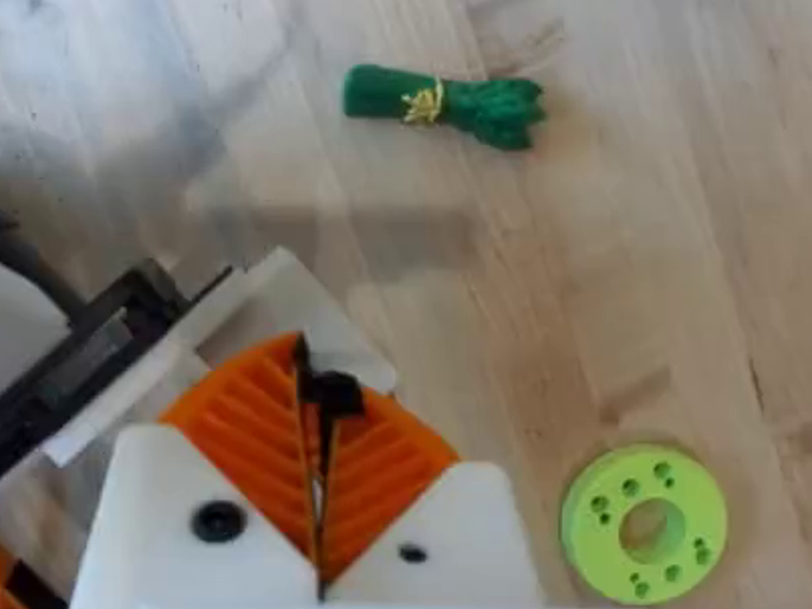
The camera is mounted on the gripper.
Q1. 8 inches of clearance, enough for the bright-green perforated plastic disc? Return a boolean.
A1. True

